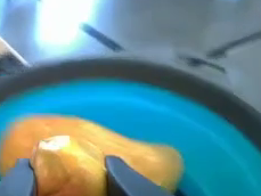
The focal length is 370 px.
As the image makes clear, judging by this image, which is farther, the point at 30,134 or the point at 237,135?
the point at 237,135

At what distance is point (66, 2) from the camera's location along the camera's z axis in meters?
2.849

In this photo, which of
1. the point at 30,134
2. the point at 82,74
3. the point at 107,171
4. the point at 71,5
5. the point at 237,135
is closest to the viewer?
the point at 107,171

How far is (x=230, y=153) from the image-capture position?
0.238 meters

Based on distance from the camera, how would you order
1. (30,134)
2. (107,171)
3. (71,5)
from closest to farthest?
(107,171)
(30,134)
(71,5)

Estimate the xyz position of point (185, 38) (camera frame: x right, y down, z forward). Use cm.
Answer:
(33.0, -38.0, 255.3)

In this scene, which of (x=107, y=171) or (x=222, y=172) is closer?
(x=107, y=171)

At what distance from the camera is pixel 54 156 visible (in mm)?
95

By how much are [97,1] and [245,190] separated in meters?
2.804

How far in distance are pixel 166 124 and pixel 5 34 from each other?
7.755ft

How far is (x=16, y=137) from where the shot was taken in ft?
0.704

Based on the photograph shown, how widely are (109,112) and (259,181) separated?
0.338 ft

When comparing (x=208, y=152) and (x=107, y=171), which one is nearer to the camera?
(x=107, y=171)

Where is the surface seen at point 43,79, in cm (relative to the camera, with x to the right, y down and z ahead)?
(-5.9, -1.3, 24.9)

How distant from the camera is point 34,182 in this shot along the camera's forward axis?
85 mm

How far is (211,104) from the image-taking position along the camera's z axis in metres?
0.248

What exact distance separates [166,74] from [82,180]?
17.4cm

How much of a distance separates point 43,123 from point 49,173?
0.133 m

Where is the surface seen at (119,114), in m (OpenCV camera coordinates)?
(-0.009, 0.012, 0.270)

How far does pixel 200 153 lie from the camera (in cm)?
25.2

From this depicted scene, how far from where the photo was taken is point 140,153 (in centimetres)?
23.4

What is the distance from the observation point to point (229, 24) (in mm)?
2719
